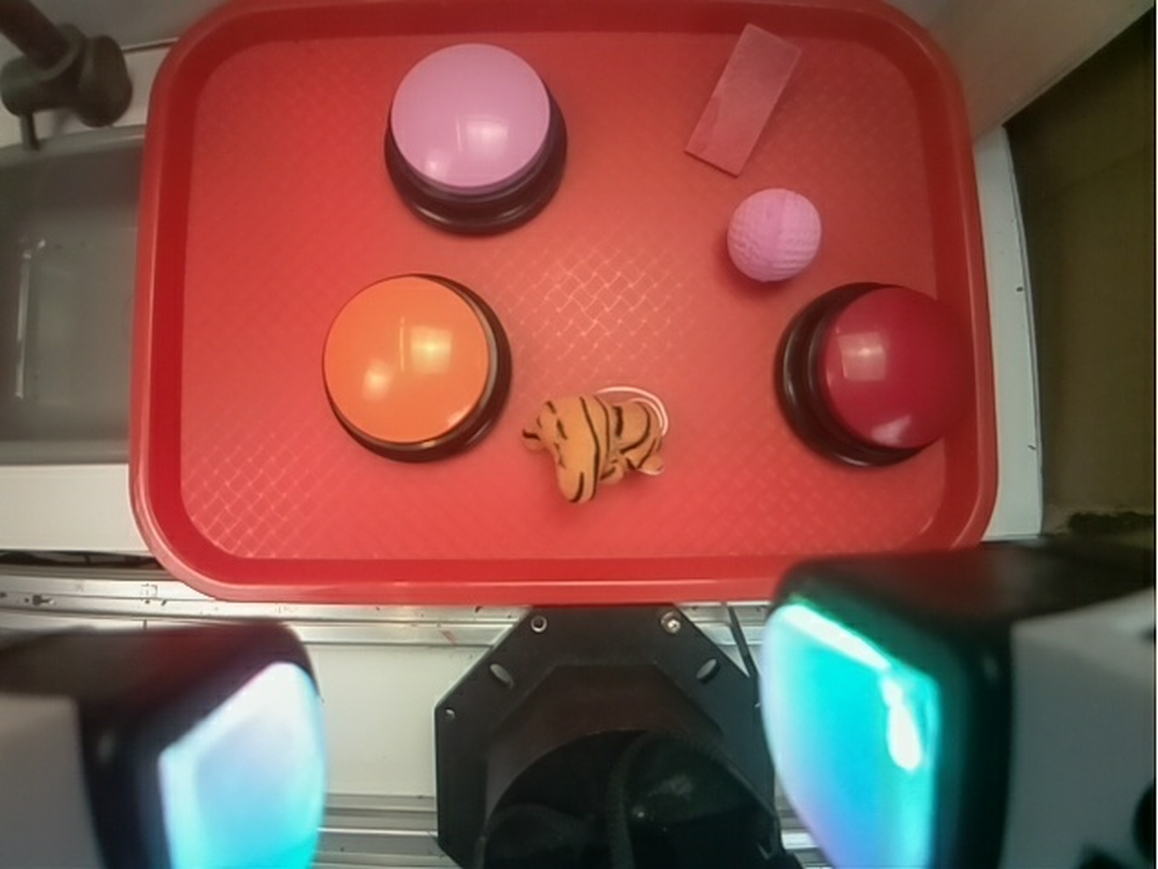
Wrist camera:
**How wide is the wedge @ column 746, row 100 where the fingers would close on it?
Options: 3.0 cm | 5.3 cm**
3.0 cm

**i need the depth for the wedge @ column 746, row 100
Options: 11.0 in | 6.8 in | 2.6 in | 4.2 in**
11.0 in

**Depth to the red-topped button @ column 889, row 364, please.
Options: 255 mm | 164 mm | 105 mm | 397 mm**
255 mm

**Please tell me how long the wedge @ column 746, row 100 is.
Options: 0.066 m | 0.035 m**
0.066 m

